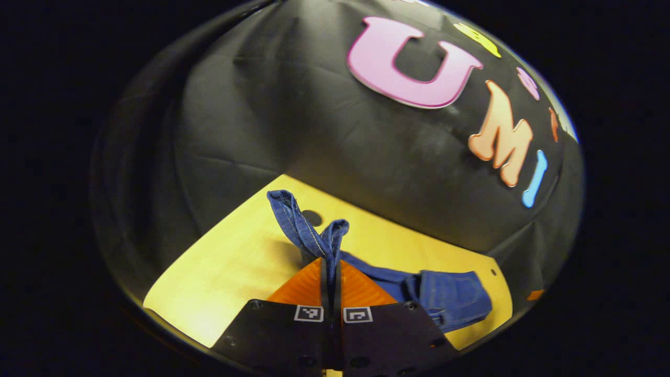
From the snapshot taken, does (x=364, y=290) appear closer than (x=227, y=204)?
Yes

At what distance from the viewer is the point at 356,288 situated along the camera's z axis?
8.7 cm

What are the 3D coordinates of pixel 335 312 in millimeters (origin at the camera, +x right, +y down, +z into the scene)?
(0, 68, 63)

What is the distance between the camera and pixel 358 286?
0.088 metres

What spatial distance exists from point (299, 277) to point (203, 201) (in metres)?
0.482

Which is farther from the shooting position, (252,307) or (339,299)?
(339,299)

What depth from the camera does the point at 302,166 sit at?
14.17 inches

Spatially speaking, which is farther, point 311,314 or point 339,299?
point 339,299

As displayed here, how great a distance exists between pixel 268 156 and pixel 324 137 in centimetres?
13.9

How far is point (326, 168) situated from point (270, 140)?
0.473ft

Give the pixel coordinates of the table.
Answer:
(225,272)

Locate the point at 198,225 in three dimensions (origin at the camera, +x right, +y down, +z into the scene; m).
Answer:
(-0.471, 0.132, 0.427)

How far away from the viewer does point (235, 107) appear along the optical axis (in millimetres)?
283

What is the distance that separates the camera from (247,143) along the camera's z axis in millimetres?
337

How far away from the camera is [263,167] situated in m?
0.368

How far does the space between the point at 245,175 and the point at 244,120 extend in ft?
0.511

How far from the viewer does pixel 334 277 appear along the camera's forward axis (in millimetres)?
103

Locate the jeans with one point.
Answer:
(450, 296)

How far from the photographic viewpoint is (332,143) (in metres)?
0.324
